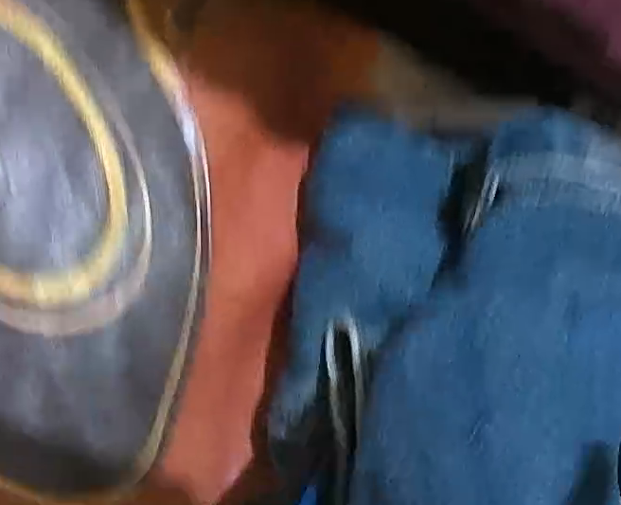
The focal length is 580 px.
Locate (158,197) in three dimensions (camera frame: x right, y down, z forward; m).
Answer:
(-0.040, -0.014, 0.148)

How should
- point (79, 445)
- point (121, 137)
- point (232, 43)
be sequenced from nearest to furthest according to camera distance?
point (79, 445) < point (121, 137) < point (232, 43)

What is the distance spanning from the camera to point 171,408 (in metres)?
0.136

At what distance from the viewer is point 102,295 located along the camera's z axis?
13.7cm

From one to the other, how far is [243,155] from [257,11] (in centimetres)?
5.1

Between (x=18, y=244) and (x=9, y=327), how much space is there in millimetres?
19

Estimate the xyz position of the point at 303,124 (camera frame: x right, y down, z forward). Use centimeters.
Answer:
(-0.3, -3.7, 16.9)

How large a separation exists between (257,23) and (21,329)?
0.111m

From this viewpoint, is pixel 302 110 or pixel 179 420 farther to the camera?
pixel 302 110

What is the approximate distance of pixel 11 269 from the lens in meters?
0.126

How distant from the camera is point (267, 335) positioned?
14.7 centimetres

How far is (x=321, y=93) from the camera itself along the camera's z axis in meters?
0.174

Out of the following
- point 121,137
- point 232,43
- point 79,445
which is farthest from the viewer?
point 232,43

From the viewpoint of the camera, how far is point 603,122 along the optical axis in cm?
19.0

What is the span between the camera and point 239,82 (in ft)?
0.545

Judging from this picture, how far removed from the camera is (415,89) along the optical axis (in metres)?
0.181

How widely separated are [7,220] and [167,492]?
7.4 centimetres

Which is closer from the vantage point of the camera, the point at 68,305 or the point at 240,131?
the point at 68,305

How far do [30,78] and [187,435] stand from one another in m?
0.098

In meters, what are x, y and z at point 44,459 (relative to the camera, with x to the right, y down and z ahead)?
(-0.065, 0.045, 0.121)

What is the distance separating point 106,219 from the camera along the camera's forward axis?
0.141 metres

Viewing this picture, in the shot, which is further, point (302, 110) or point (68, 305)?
point (302, 110)

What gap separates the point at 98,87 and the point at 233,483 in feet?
0.345
